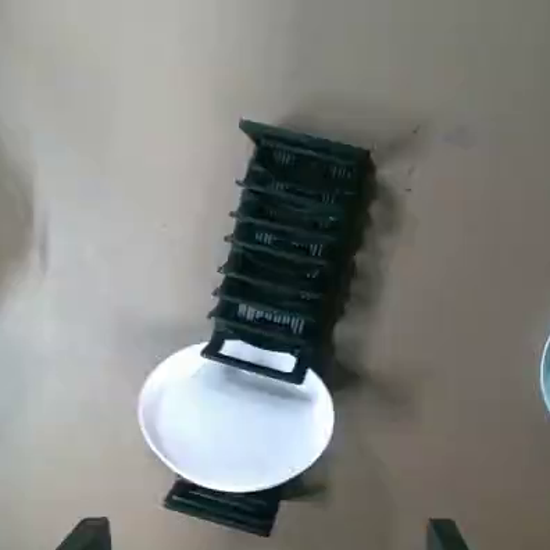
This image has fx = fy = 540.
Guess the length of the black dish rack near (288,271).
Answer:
23.4 centimetres
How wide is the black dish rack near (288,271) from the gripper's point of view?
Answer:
13.0 centimetres
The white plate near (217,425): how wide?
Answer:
17.9 centimetres
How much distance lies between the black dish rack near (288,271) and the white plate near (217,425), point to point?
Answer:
16.6 centimetres
